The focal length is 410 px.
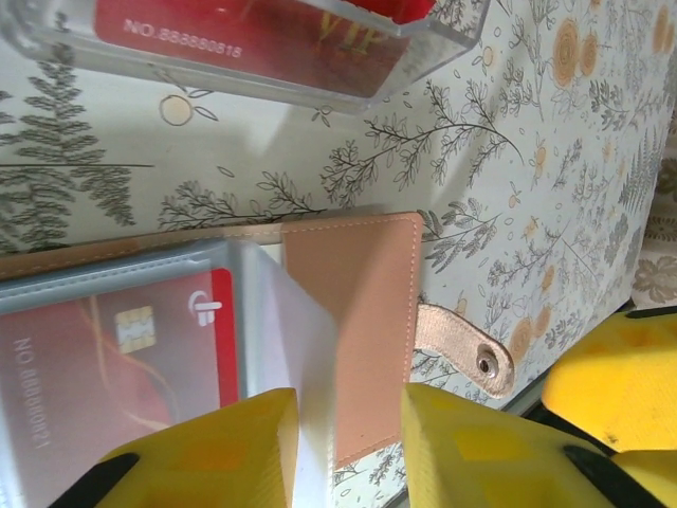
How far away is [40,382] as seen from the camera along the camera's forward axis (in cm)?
8.9

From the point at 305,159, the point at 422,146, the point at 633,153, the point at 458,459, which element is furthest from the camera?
the point at 633,153

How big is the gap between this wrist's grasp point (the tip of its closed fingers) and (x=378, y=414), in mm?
83

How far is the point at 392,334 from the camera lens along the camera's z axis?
0.537 ft

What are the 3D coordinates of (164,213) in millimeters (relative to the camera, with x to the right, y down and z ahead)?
(-49, -11, 113)

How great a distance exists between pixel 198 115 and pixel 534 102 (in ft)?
0.70

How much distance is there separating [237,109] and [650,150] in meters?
0.52

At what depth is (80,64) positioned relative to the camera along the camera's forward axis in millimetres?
93

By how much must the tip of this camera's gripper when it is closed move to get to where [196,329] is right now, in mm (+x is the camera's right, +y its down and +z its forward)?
(-41, -14, 17)

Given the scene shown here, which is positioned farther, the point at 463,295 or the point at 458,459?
the point at 463,295

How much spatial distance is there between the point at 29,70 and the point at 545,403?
153 millimetres

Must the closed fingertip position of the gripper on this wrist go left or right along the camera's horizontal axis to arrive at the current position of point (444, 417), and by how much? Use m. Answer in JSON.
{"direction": "right", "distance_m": 0.017}

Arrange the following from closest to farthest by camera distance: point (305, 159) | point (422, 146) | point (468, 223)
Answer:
point (305, 159)
point (422, 146)
point (468, 223)

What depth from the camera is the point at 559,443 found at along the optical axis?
0.06 metres

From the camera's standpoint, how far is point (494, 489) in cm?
5.8

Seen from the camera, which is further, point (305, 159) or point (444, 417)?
point (305, 159)

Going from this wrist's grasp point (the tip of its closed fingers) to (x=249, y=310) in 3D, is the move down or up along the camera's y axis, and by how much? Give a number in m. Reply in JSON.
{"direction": "up", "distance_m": 0.018}

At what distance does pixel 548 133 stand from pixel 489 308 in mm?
121

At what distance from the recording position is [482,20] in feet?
0.62

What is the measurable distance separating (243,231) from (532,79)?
0.20m

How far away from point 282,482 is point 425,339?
0.354 feet

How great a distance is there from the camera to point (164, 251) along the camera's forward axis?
10.7cm

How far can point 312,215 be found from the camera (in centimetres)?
14.9

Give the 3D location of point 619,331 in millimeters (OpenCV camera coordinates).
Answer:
(83, 23, 122)

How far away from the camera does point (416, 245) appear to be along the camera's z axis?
162mm

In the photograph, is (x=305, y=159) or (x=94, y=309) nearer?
(x=94, y=309)

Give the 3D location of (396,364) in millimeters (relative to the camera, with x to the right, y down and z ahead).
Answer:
(22, 45, 168)
